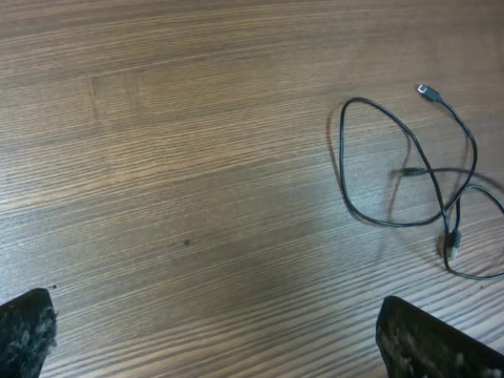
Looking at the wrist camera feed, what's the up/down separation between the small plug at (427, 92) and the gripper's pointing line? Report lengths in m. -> 0.003 meters up
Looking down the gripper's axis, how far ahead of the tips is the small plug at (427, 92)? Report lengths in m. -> 0.319 meters
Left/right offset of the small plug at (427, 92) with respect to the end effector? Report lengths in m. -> 0.234 meters to the right
